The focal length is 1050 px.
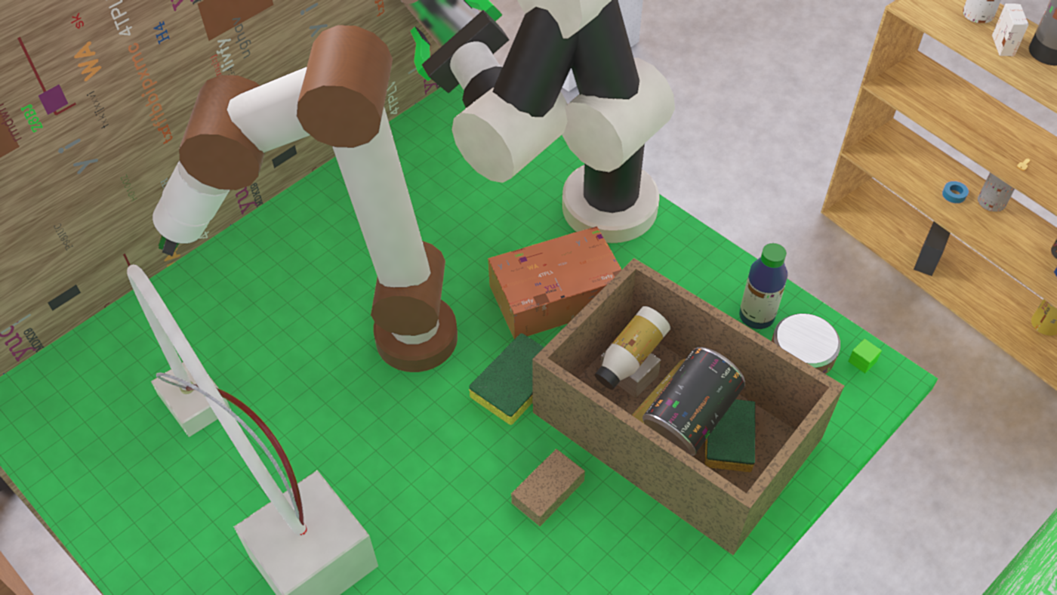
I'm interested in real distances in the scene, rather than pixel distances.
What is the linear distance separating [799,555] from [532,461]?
3.734ft

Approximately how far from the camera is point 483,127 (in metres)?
1.319

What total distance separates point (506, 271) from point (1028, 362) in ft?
5.429

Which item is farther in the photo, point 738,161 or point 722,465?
point 738,161

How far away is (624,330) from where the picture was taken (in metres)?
1.304

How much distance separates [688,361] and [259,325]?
22.89 inches

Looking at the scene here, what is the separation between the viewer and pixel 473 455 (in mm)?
1294

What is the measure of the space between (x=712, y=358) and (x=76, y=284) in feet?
2.701

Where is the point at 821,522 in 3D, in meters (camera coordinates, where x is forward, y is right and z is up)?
(2.261, 0.628, -0.482)

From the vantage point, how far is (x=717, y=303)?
4.702 feet

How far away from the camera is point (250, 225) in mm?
1526

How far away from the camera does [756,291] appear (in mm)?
1351

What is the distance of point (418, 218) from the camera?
1532mm

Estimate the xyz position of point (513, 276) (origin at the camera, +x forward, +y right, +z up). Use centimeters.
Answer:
(138.8, -2.0, 2.7)

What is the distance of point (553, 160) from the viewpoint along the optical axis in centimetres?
160.2

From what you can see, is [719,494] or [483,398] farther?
[483,398]

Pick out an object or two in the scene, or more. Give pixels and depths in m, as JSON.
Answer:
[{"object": "sponge", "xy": [733, 439], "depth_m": 1.273}, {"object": "box", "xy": [547, 487], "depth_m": 1.237}]

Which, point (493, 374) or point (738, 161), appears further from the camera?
point (738, 161)
